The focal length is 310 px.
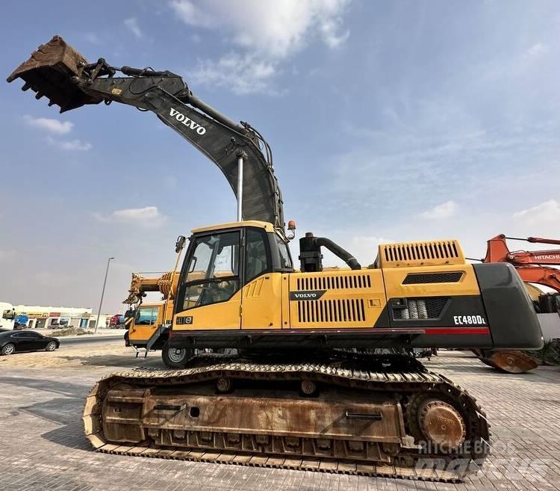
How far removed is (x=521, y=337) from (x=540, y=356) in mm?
14491

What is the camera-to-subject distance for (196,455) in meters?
4.11

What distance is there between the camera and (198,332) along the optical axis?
4.43 m

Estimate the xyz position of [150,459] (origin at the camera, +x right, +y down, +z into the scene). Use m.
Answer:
(-1.76, 2.90, 4.16)

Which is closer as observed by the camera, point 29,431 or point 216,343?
point 216,343

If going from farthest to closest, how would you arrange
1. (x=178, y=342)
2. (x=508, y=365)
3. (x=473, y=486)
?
(x=508, y=365) → (x=178, y=342) → (x=473, y=486)

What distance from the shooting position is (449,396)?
368 cm

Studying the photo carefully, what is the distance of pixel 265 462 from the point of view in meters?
3.87

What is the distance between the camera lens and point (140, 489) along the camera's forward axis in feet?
10.9

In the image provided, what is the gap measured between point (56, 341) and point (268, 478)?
2225 centimetres

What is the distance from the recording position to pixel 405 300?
3910 mm

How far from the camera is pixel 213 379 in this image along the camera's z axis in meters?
4.42

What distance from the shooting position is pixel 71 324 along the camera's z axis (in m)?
62.2

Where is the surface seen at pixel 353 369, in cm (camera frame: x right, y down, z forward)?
(105, 177, 437)

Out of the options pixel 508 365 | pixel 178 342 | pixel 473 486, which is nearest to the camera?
pixel 473 486

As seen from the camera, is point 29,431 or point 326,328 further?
point 29,431

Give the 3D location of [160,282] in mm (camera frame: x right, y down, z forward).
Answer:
(-5876, 1842, 15086)

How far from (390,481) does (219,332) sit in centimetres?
270

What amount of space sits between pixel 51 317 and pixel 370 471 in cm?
6955

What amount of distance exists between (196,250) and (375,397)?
10.9 ft

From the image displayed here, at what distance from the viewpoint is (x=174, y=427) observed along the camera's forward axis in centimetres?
426

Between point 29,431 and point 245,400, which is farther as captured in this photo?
point 29,431

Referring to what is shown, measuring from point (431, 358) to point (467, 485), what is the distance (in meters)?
14.2
